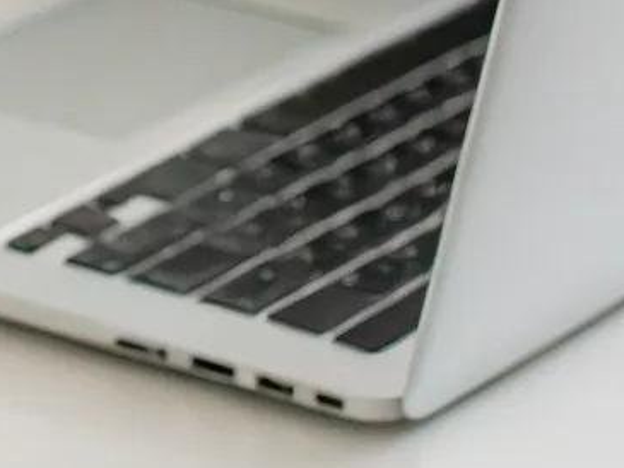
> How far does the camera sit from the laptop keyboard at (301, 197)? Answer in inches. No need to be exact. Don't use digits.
thirty-six inches
